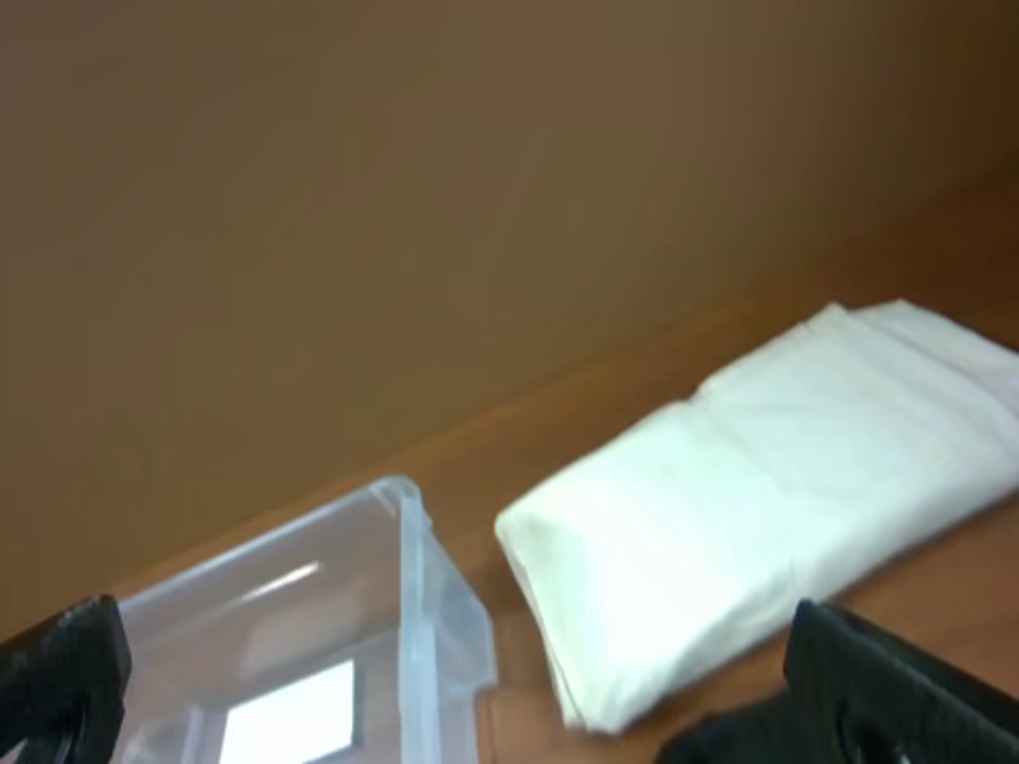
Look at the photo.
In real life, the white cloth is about 331 mm long.
